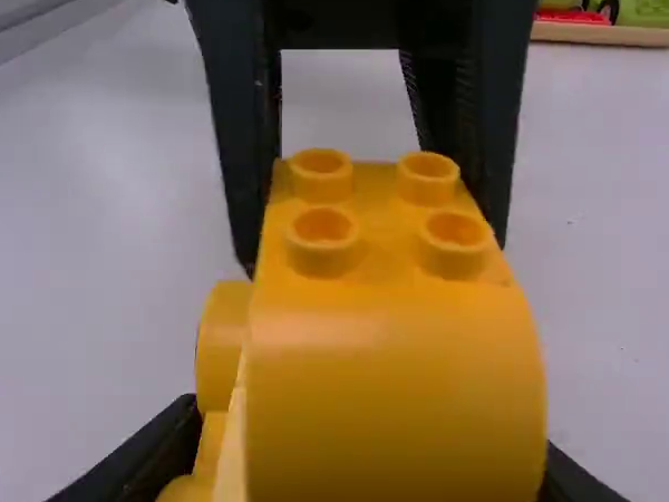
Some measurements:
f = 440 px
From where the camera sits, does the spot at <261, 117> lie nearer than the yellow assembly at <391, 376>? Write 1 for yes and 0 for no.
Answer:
0
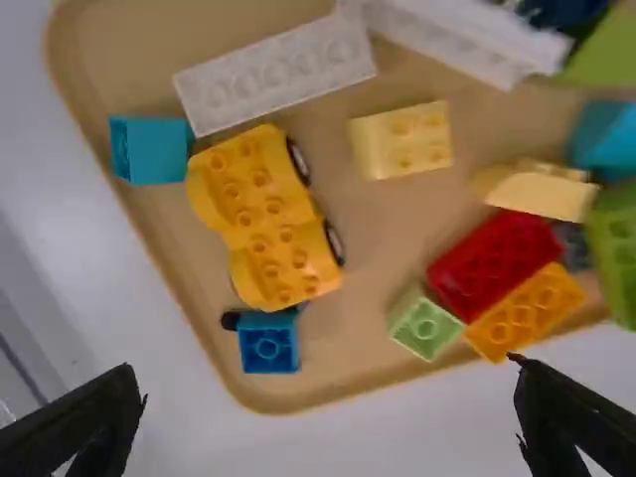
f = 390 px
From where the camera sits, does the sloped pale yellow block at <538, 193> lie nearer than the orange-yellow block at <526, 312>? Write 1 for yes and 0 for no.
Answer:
1
